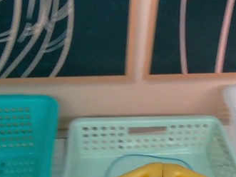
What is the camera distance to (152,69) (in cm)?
52.7

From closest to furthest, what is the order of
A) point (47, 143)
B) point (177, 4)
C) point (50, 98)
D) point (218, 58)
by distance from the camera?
point (47, 143) → point (177, 4) → point (50, 98) → point (218, 58)

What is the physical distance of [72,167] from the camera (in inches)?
17.11

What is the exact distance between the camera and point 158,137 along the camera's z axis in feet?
1.64

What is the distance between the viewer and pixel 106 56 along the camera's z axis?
1.642ft

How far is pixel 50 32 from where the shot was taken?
1.526 ft

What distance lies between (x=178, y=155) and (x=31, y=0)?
0.36 metres

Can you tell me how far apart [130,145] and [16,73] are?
23.1 centimetres

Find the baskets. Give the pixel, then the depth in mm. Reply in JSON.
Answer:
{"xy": [146, 123], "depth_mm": 481}

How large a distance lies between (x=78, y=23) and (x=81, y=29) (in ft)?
0.04

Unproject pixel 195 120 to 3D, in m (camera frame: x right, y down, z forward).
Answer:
(0.136, 0.057, 0.484)

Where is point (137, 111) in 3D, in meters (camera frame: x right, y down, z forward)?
(0.041, 0.047, 0.585)

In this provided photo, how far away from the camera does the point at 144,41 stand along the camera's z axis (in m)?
0.49

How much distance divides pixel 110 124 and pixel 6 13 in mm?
232

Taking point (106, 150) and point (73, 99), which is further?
point (73, 99)

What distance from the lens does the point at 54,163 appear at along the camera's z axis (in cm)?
50.4

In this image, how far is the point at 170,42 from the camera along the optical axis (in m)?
0.49

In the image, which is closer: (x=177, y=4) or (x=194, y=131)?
(x=177, y=4)
